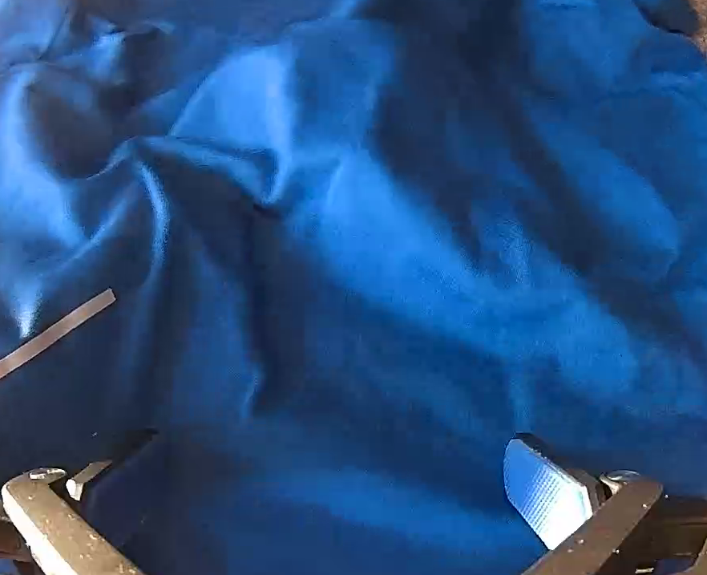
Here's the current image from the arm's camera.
Okay, the surface at (x=569, y=363) versus the surface at (x=363, y=570): which one's closer to the camera? Tell me briefly.
Going with the surface at (x=363, y=570).
what is distance of the surface at (x=167, y=330) to the camera
(Unit: centimeters) Round it. Answer in a sentence.
The depth is 15 centimetres.
Depth of the surface at (x=409, y=402) from the viewer? (Unit: centimeters) Round it. Answer in a sentence.
The depth is 16 centimetres.
How far does the camera sit from the surface at (x=528, y=363)? (Unit: centimeters) Round it. Tell me briefly.
16 centimetres from the camera.
How far into the scene is the surface at (x=659, y=373), counting from the camera? (Unit: centimeters) Round it. Tell me briefly.
16 centimetres or so.
